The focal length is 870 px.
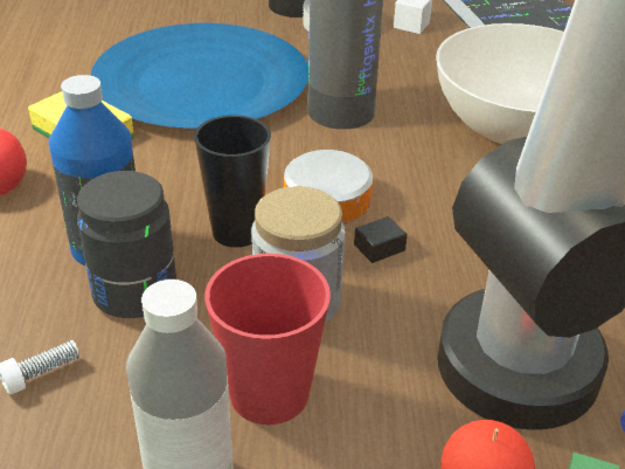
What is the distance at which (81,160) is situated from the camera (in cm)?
69.6

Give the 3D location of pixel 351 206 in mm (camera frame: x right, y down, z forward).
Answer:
(36, -26, 809)

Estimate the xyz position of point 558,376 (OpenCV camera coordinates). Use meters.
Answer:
(0.181, 0.104, 0.632)

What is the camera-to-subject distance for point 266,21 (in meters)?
1.161

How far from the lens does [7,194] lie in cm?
84.9

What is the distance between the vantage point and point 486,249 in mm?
589

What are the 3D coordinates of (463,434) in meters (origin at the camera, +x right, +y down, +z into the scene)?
(0.100, 0.132, 0.568)

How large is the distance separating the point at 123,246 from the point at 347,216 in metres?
0.234

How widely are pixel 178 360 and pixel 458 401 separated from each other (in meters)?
0.255

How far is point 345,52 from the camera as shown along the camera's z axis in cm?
89.7

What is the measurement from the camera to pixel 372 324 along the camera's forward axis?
71.9 centimetres

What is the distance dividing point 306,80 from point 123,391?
47.5 cm

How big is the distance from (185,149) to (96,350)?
293 mm

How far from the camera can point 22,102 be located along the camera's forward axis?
985 mm

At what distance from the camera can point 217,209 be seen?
767 mm

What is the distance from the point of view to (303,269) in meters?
0.622

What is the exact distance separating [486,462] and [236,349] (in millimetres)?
178
